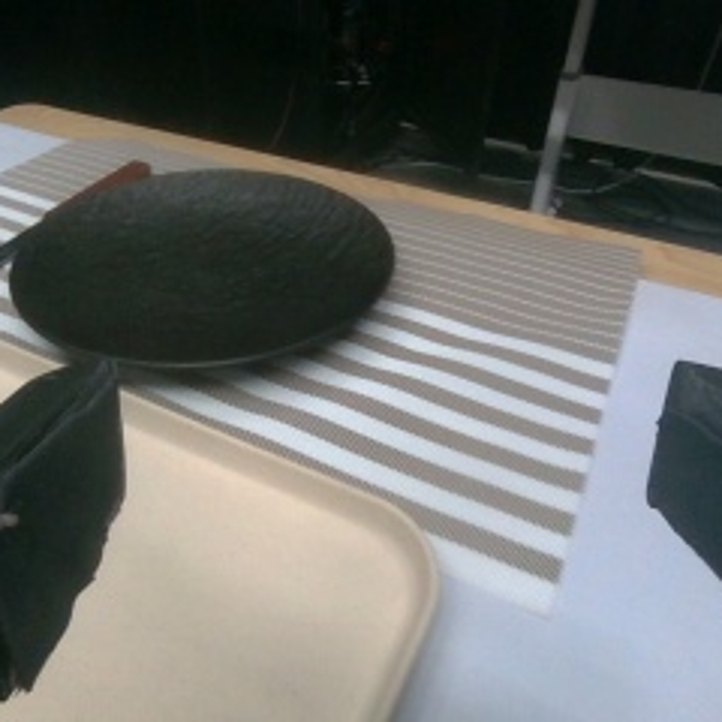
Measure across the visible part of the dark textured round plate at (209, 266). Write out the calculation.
Actual span ≈ 20.1 cm
Edges: (13, 269), (392, 269)
Apparent span = 392 - 13 = 379 px
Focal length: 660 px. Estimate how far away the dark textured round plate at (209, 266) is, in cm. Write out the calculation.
Distance from the camera = focal length * actual span / apparent span = 660 * 20.1 / 379 = 35.0 cm
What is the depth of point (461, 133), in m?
1.75
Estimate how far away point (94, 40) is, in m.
1.49
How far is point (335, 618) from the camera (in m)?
0.22
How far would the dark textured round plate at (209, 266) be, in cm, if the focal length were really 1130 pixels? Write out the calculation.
Distance from the camera = focal length * actual span / apparent span = 1130 * 20.1 / 379 = 59.9 cm
